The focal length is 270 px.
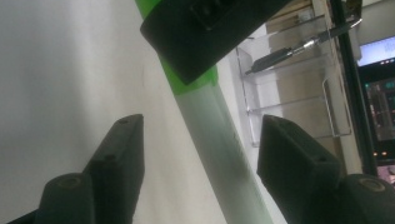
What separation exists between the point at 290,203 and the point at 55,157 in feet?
0.30

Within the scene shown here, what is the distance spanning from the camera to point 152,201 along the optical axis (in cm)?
15.8

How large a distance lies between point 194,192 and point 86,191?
150 millimetres

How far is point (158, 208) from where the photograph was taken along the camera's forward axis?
0.530 feet

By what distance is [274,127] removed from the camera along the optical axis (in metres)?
0.09

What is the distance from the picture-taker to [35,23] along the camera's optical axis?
0.11 m

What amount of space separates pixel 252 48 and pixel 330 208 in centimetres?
27.6

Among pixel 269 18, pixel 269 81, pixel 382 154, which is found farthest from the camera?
pixel 382 154

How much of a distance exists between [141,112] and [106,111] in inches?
1.11

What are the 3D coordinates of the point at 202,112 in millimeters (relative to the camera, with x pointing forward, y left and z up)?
(92, -2, 0)

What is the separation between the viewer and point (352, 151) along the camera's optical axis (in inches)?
51.33

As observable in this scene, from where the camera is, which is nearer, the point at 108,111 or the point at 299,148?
the point at 299,148

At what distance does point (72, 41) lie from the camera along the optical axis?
0.424 feet

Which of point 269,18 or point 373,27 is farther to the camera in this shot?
point 373,27

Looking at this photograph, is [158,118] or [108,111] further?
[158,118]

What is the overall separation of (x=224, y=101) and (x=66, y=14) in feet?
0.30

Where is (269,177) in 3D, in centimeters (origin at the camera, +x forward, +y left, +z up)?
(9.9, -2.5, -2.3)

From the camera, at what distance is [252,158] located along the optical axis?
31.9 centimetres

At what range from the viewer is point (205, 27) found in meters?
0.07

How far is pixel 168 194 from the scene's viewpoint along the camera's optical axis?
172mm

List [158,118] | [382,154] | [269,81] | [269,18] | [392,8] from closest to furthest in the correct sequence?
[269,18], [158,118], [269,81], [382,154], [392,8]

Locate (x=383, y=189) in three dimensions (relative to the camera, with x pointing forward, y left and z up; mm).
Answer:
(67, -43, -18)
